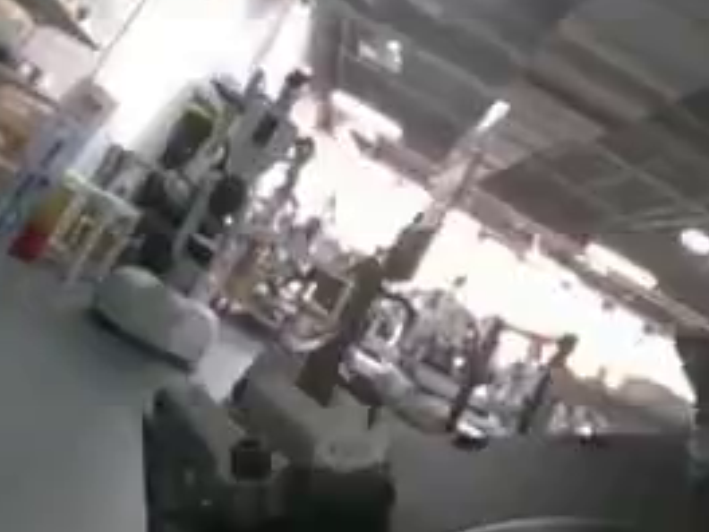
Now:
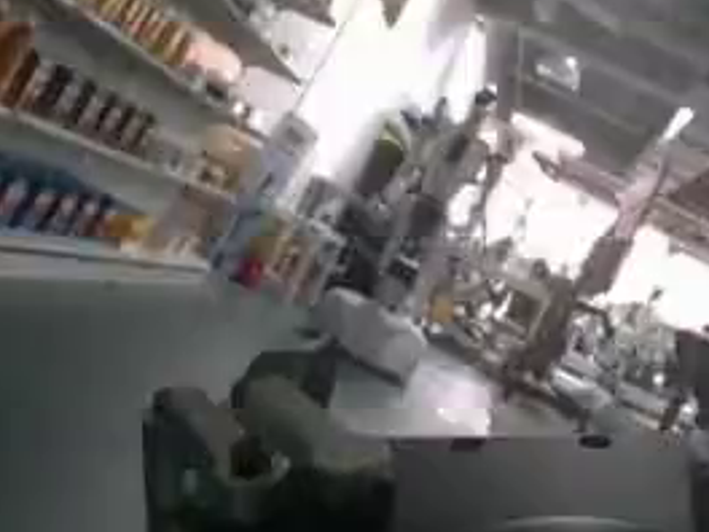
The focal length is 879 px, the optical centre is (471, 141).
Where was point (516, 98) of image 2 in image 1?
[339, 76]
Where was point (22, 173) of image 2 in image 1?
out of view
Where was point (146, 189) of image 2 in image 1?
out of view
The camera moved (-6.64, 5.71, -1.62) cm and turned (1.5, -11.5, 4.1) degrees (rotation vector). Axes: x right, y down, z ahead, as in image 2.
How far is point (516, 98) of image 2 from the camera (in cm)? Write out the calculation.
Same point in image 1: (339, 76)
Lens distortion: small
Corrected for the turn = (339, 76) rotated by (-1.5, 11.5, -4.1) degrees = (513, 103)
Disparity in y = 103 - 98 = 5 px, too small to triangulate
Depth by eye ≈ 813.5 cm
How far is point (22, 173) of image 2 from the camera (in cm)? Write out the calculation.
Same point in image 1: out of view, so can't triangulate
Depth by eye ≈ 247.1 cm
